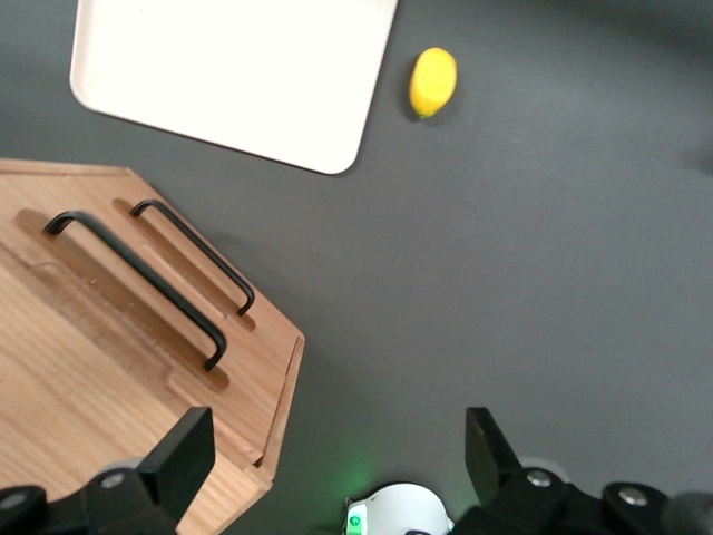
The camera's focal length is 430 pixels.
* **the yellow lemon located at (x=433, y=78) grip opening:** 5.7 centimeters
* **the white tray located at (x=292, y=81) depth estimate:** 57.0 centimeters
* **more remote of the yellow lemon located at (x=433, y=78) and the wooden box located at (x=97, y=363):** the yellow lemon
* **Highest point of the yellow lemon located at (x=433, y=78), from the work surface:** 4.1 centimeters
